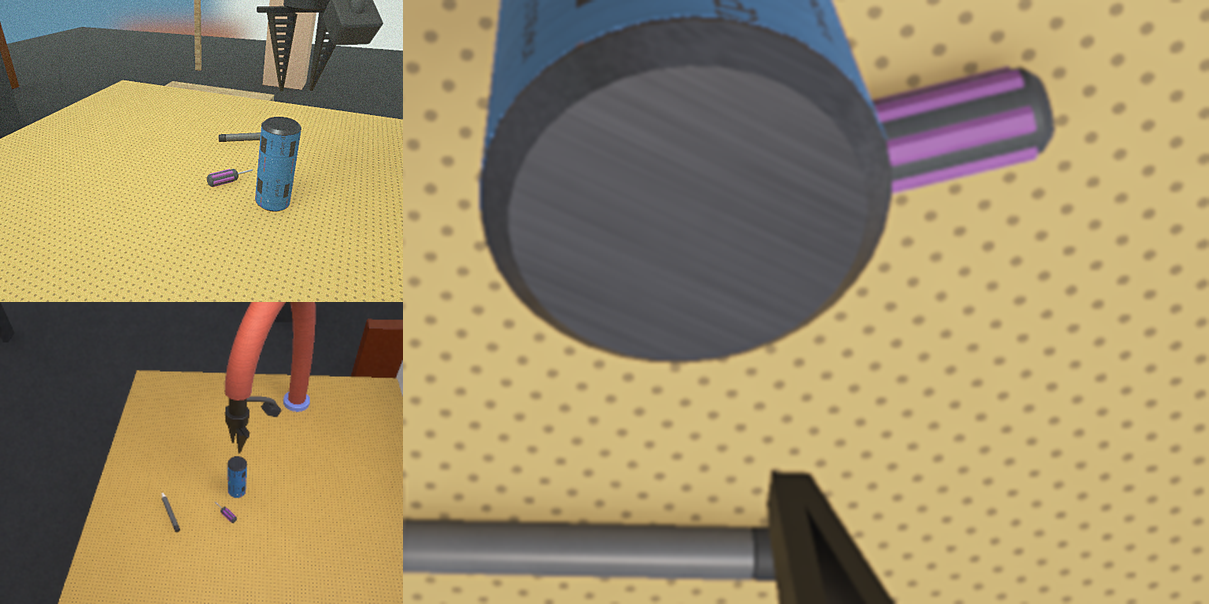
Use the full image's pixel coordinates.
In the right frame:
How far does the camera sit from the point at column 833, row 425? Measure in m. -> Around 0.374 metres
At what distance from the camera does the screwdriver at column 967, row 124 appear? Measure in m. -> Around 0.294 metres
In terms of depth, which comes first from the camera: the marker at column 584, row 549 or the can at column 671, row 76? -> The can
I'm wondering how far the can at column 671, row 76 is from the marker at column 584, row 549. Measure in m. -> Around 0.251 metres
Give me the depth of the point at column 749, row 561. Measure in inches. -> Around 15.1 inches
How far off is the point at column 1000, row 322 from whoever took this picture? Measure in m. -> Around 0.358 metres
